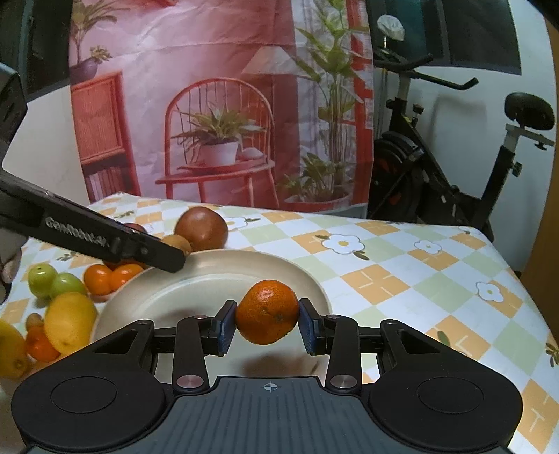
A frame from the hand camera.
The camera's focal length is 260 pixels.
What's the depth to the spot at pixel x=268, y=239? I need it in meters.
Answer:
The spot at pixel x=268, y=239 sits about 0.356 m away.
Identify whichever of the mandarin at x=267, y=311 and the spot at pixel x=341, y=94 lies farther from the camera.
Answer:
It's the spot at pixel x=341, y=94.
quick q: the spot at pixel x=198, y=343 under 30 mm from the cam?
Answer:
no
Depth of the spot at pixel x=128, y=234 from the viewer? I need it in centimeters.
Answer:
I'd estimate 12.1 cm.
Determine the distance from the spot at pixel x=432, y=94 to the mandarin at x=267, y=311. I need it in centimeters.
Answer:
Somewhere around 148.0 cm.
